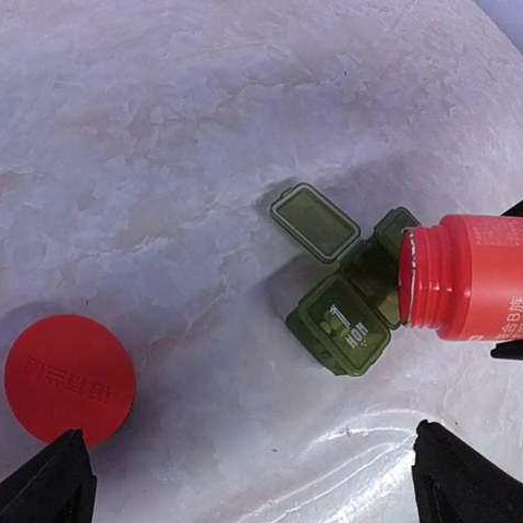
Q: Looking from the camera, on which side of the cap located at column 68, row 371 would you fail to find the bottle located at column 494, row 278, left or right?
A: Left.
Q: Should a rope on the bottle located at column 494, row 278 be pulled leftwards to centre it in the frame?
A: Yes.
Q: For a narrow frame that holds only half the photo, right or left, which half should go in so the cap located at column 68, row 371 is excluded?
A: Right.
